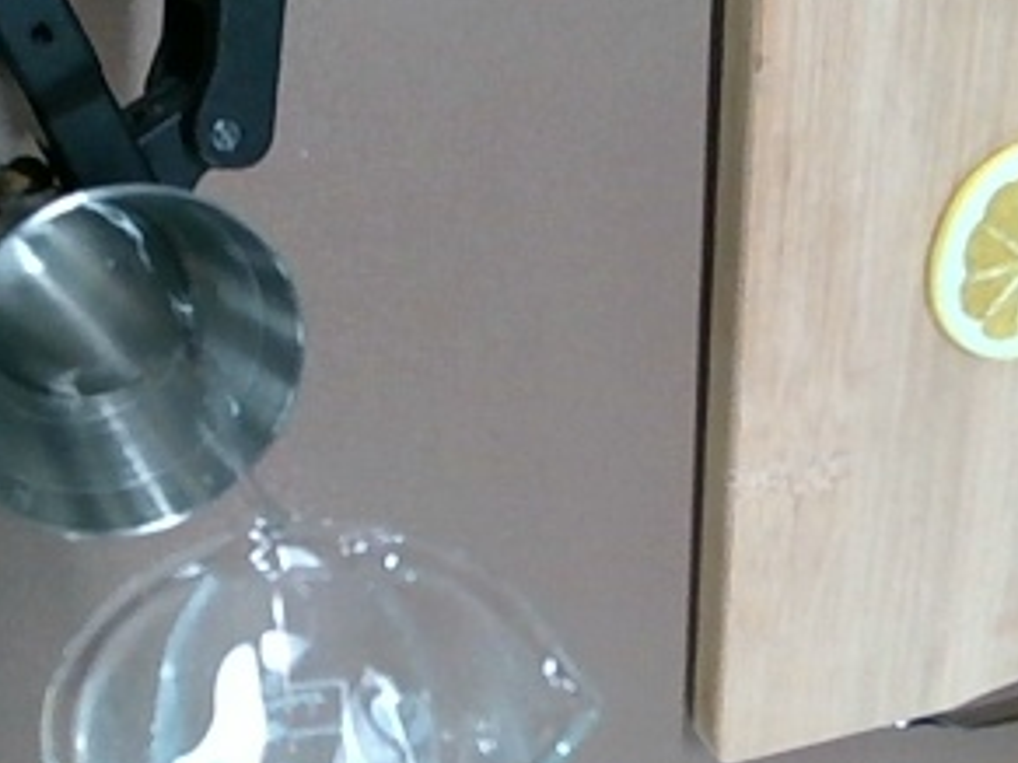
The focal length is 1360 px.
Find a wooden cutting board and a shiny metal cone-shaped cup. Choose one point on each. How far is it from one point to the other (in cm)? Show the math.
Wooden cutting board: at (834, 229), depth ≈ 32.5 cm
Shiny metal cone-shaped cup: at (124, 372), depth ≈ 14.9 cm
Difference in the image plane ≈ 13.6 cm
Depth difference = 32.5 − 14.9 = 17.6 cm
Total distance = √(difference in the image plane² + depth difference²) = √(13.6² + 17.6²) = 22.2 cm
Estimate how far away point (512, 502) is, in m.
0.35
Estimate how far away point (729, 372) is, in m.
0.34
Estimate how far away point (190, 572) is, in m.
0.16
